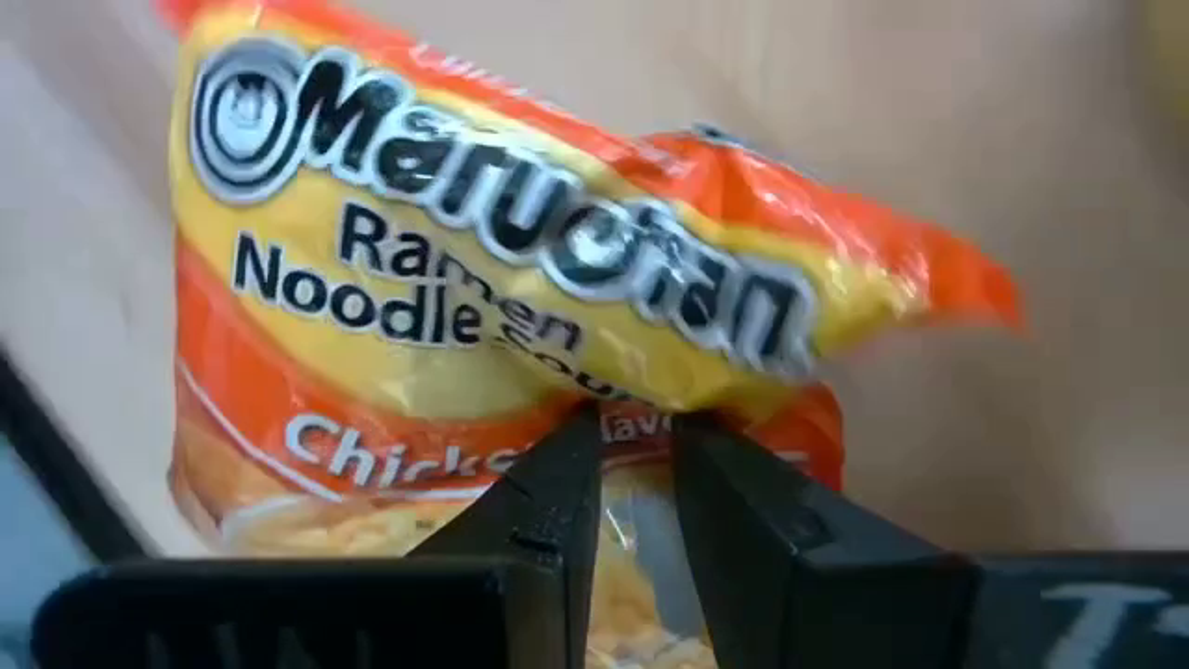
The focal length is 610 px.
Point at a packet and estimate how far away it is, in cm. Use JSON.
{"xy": [469, 262], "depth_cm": 8.5}
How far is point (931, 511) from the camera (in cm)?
11.5
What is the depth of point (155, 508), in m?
0.164
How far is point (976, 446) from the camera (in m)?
0.112
